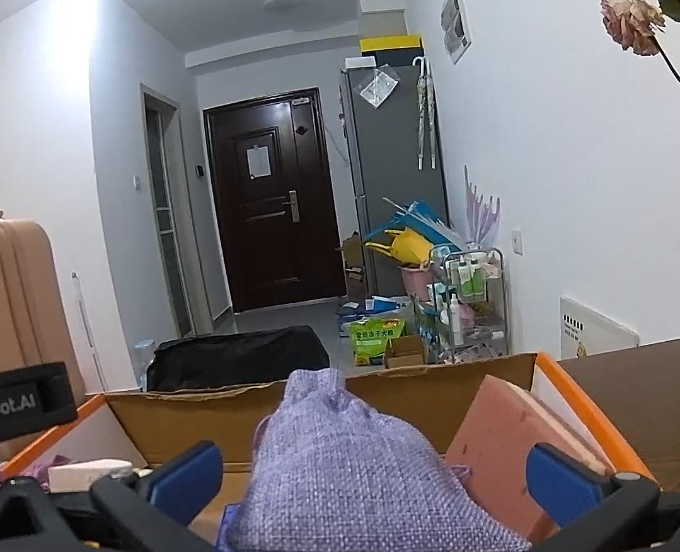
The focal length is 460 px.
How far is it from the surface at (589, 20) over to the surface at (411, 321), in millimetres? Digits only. 1932
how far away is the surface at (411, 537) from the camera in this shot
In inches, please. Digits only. 4.9
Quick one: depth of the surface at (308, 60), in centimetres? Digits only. 431.2
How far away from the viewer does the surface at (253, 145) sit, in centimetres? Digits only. 452.3
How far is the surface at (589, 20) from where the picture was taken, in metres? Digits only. 0.854
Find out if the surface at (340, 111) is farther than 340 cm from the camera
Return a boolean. true
